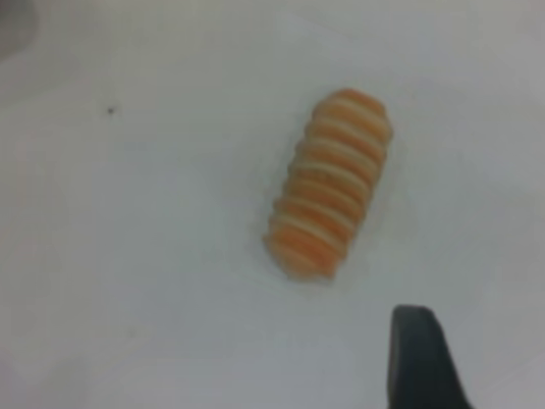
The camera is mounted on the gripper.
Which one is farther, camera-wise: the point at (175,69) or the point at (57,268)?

Farther: the point at (175,69)

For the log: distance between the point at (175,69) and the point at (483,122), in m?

Estimated: 0.250 meters.

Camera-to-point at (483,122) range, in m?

Approximately 0.492 meters.

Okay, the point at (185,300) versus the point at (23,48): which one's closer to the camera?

The point at (185,300) is closest.

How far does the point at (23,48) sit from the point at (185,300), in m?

Just about 0.250 meters.

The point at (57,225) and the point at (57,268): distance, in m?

Roughly 0.032 meters in a straight line.

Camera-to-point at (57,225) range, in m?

About 0.448 meters from the camera.

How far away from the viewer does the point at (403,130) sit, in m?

About 0.488 meters from the camera.

